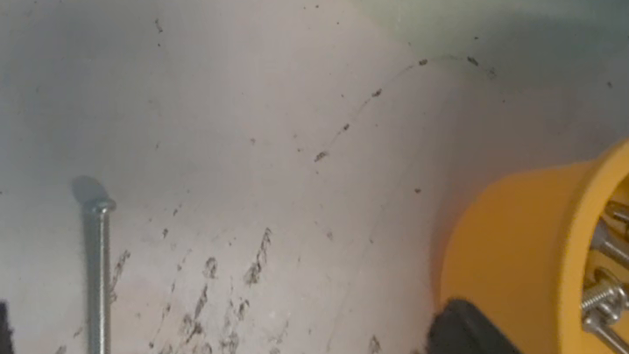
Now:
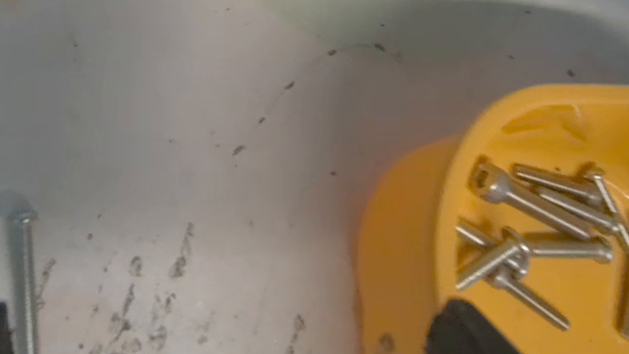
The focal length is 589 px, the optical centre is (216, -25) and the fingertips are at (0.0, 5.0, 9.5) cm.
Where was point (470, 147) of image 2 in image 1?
[595, 191]
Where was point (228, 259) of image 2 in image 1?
[304, 270]
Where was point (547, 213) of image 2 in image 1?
out of view
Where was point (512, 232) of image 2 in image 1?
[607, 275]
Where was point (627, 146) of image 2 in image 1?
out of view
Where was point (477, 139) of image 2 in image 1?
[602, 183]
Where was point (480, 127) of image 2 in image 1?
[607, 169]
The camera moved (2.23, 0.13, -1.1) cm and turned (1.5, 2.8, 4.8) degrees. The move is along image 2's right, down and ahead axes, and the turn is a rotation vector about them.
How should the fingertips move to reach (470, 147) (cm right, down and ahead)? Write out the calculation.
Same point in image 1: (595, 191)
Lens distortion: small
Corrected for the turn = (595, 191) rotated by (-1.5, -2.8, -4.8) degrees = (576, 171)
Parallax in x = 576 − 470 = 106 px
Pixels from centre = 576 − 216 = 360 px
Depth = (focal length × move right − pixels from centre × move ahead) / parallax = (589 × 2.23 − 360 × (-1.1)) / 106 = (1313.47 − (-396)) / 106 = 1709.47 / 106 = 16.1 cm
Right of the camera ≈ 7.0 cm
Down from the camera ≈ 4.4 cm
From the fingertips = (right, down, depth) − fingertips = (7.0, 4.4, 16.1) − (0.0, 5.0, 9.5) = (7.0, -0.6, 6.6) cm
Is that point where the fingertips would close? no
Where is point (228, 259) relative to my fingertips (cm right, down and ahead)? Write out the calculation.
Same point in image 1: (304, 270)
Lens distortion: small
Corrected for the turn = (304, 270) rotated by (-1.5, -2.8, -4.8) degrees = (301, 280)
Parallax in x = 301 − 228 = 73 px
Pixels from centre = 301 − 216 = 85 px
Depth = (focal length × move right − pixels from centre × move ahead) / parallax = (589 × 2.23 − 85 × (-1.1)) / 73 = (1313.47 − (-93.5)) / 73 = 1406.97 / 73 = 19.3 cm
Right of the camera ≈ 0.4 cm
Down from the camera ≈ 8.6 cm
From the fingertips = (right, down, depth) − fingertips = (0.4, 8.6, 19.3) − (0.0, 5.0, 9.5) = (0.4, 3.6, 9.8) cm
Is that point where the fingertips would close? no
